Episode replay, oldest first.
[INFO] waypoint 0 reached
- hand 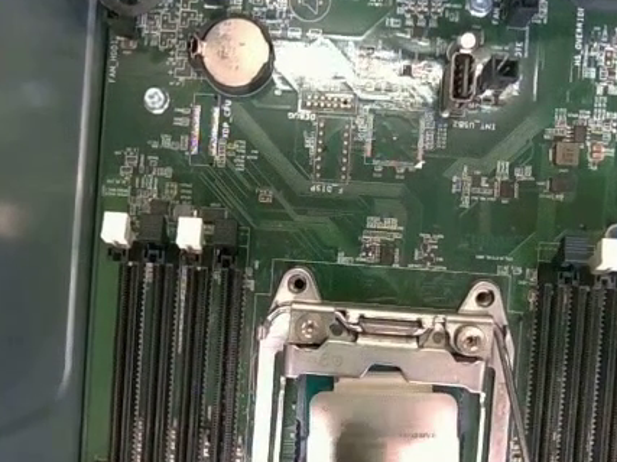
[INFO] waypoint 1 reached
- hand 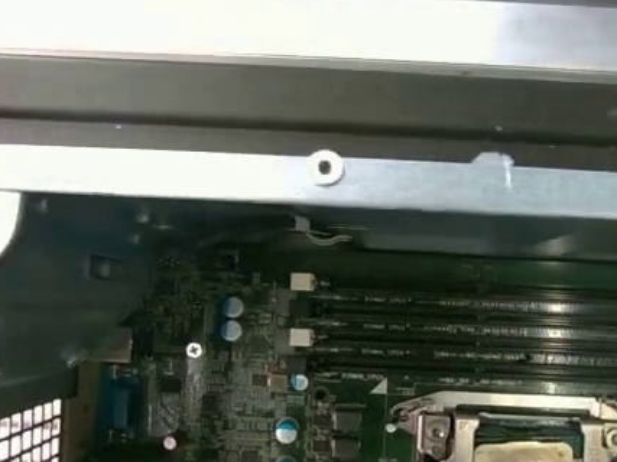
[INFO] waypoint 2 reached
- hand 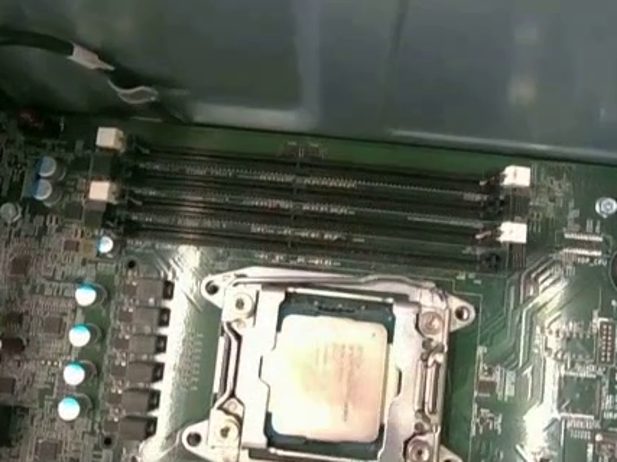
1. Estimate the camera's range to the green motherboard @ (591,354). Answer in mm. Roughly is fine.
Approx. 207 millimetres.
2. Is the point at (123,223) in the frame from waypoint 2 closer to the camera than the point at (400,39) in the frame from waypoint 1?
Yep.
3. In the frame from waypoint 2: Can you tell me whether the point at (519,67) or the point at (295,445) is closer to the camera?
The point at (519,67).
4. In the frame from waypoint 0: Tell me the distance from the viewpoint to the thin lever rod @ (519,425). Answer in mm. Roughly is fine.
Approx. 164 millimetres.
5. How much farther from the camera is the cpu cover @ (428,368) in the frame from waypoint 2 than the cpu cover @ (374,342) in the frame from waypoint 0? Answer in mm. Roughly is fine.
39 millimetres.
